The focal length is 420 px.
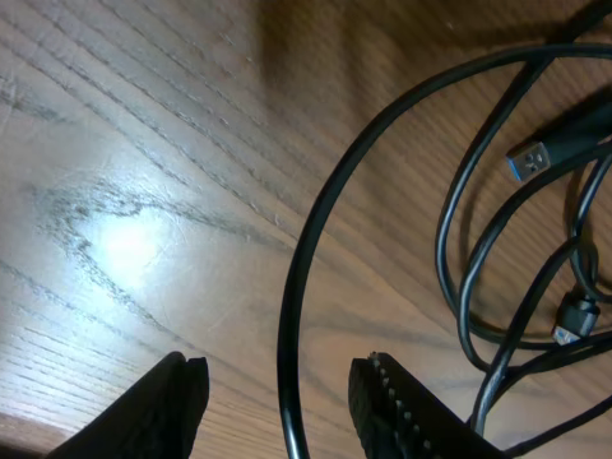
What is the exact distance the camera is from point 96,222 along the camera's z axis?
15.2cm

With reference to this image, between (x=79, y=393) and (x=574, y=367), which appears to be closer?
(x=79, y=393)

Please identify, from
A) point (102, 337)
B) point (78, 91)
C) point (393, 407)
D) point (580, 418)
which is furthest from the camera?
point (580, 418)

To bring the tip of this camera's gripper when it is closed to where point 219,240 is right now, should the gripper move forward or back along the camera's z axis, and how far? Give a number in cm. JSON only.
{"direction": "forward", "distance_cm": 7.0}

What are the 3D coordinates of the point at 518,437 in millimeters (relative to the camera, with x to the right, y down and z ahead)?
(144, 142, 290)

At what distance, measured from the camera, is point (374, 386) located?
0.088 meters

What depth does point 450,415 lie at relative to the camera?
69 mm

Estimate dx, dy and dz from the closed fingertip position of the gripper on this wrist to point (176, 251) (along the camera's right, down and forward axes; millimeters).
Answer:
(-45, -25, 70)

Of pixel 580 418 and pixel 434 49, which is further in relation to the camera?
pixel 580 418

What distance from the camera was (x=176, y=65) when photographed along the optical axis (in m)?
0.128

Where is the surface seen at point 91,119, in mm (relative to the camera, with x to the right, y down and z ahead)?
(-71, -36, 132)

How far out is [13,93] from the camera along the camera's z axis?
0.405 ft

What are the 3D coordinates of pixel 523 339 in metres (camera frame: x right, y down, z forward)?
(0.117, 0.060, 0.231)

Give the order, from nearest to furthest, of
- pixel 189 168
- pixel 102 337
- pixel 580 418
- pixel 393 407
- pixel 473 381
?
pixel 393 407 → pixel 189 168 → pixel 102 337 → pixel 473 381 → pixel 580 418

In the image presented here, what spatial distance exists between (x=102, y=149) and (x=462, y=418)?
10.08 inches

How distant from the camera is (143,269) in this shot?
0.548ft

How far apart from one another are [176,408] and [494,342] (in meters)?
0.187

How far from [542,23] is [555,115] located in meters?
0.035

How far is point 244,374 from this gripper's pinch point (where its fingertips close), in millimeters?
125

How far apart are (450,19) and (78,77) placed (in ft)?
0.392

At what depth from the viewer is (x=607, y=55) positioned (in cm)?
14.8

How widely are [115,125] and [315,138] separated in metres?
0.069

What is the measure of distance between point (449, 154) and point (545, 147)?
1.41 inches

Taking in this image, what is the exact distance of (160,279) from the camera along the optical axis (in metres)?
0.171

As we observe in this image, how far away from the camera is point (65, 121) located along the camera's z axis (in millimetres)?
131

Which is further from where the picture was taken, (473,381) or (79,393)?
(473,381)

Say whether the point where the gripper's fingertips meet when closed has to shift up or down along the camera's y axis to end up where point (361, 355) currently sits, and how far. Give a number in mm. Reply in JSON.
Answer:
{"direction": "down", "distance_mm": 31}
